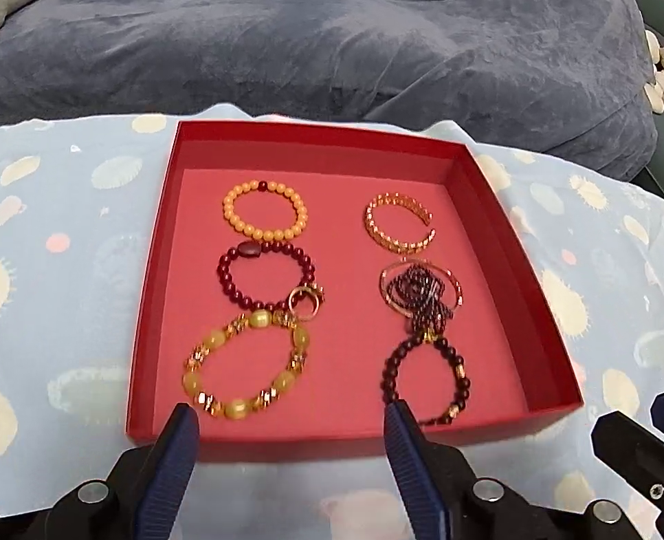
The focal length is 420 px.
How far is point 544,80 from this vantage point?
0.859 metres

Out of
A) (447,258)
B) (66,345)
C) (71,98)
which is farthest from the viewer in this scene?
(71,98)

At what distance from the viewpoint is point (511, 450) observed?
0.228 metres

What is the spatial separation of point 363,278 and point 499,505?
22.6 centimetres

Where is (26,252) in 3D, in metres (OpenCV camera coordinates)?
(-0.216, -0.016, 0.245)

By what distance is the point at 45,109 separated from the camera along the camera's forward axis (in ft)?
2.201

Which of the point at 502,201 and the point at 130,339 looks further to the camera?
the point at 502,201

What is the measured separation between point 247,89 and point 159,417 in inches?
27.64

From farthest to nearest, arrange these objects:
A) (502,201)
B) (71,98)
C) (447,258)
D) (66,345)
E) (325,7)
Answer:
(325,7)
(71,98)
(502,201)
(447,258)
(66,345)

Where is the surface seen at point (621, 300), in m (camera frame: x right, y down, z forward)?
(0.286, 0.024, 0.345)

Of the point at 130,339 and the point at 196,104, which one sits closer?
the point at 130,339

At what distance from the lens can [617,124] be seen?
913mm

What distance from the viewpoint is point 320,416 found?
22.2 cm

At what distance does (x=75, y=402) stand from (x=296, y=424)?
0.124 m

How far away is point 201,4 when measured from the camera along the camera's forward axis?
73.8 centimetres

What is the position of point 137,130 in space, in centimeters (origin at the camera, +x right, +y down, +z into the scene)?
(-18.0, -13.5, 35.4)

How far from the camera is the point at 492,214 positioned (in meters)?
0.308

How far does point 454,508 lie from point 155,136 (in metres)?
0.377

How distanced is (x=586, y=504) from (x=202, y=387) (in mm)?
259

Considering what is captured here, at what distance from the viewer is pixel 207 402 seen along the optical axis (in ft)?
0.688

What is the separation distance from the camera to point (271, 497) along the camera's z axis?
188 mm

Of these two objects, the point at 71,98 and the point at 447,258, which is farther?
the point at 71,98

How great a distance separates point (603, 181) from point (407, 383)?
46.0cm
